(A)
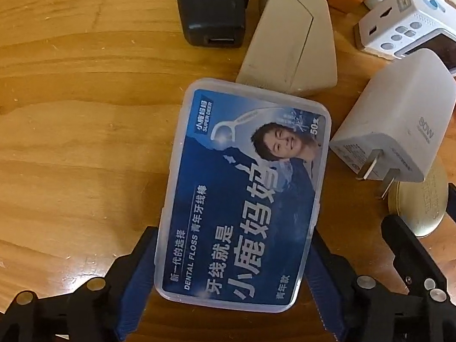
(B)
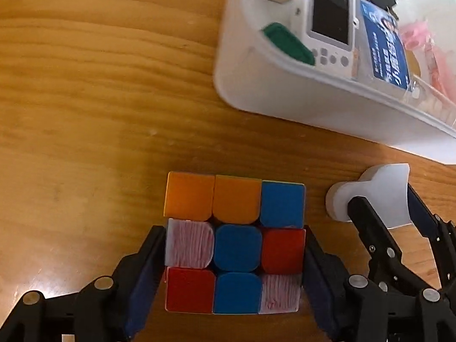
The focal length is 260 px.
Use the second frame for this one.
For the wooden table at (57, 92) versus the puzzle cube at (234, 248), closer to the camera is the puzzle cube.
